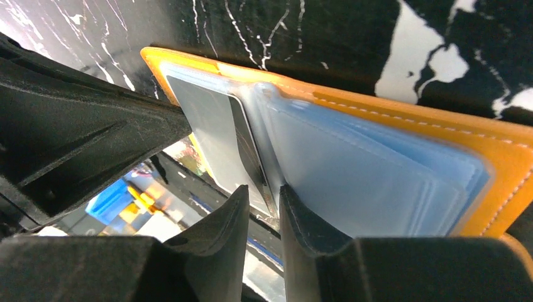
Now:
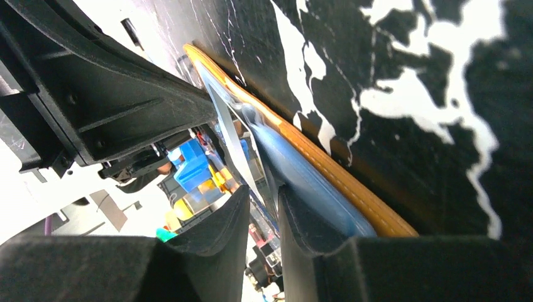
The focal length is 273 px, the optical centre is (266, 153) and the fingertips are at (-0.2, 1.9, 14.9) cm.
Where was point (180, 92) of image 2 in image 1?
[146, 110]
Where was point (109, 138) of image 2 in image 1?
[61, 183]
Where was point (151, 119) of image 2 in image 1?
[114, 148]
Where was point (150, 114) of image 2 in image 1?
[112, 143]
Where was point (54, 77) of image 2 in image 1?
out of view
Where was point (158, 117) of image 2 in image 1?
[122, 145]
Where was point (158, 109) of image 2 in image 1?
[121, 135]
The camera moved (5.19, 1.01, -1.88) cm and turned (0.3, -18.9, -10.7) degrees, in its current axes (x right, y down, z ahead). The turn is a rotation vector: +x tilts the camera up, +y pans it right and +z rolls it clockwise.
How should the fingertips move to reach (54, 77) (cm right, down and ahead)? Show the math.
In image 1: out of view, so can't triangulate
Depth ≈ 13.6 cm
Right of the camera = (x − centre x) × depth / focal length = (54 − 266) × 13.6 / 273 = -10.6 cm
Down from the camera = (y − centre y) × depth / focal length = (77 − 153) × 13.6 / 273 = -3.8 cm
From the fingertips = (right, down, depth) − fingertips = (-10.6, -3.8, 13.6) − (-0.2, 1.9, 14.9) = (-10.4, -5.7, -1.3) cm
Would the fingertips close on that exact spot? no
